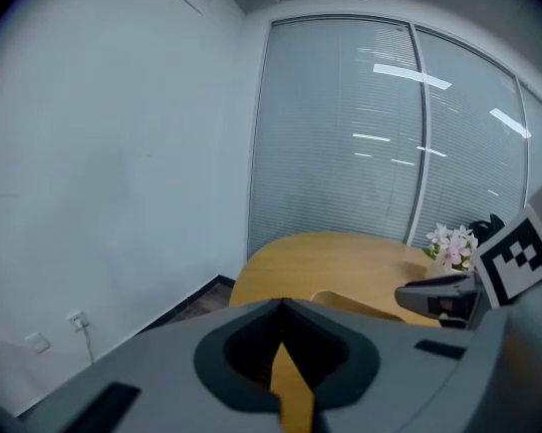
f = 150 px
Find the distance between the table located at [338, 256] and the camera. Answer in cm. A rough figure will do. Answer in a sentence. The table located at [338, 256] sits 48 cm from the camera.
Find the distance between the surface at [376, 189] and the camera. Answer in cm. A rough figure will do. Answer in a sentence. The surface at [376, 189] sits 74 cm from the camera.
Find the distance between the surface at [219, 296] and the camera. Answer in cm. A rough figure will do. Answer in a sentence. The surface at [219, 296] sits 115 cm from the camera.
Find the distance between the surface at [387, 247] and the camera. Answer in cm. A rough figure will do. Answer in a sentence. The surface at [387, 247] sits 59 cm from the camera.
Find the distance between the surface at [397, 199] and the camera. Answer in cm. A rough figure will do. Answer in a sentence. The surface at [397, 199] sits 70 cm from the camera.
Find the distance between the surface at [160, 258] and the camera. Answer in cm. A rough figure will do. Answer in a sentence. The surface at [160, 258] sits 74 cm from the camera.
